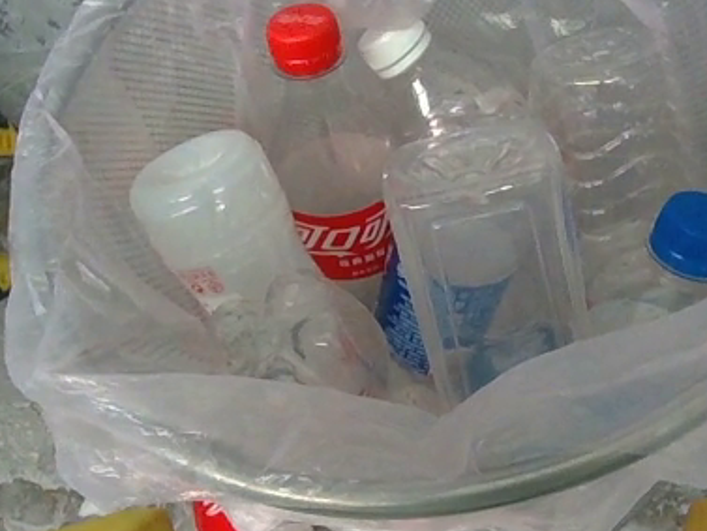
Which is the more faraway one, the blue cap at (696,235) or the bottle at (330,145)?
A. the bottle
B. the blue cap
A
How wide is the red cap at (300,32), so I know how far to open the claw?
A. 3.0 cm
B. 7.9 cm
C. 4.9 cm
A
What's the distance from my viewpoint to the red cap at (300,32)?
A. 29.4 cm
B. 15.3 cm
A
